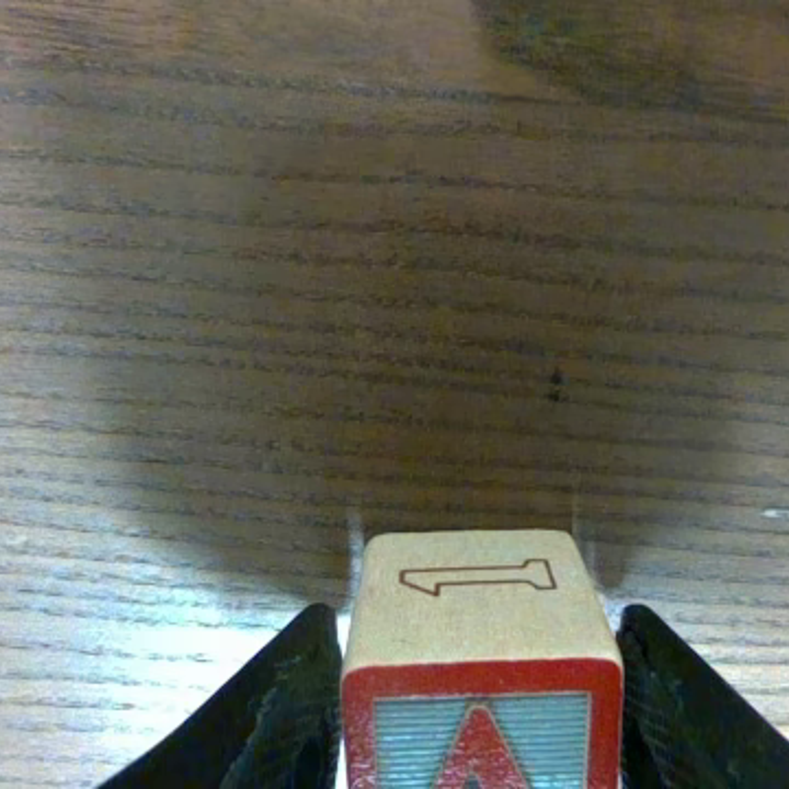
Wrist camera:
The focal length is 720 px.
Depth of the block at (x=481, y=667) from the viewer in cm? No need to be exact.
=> 7 centimetres.
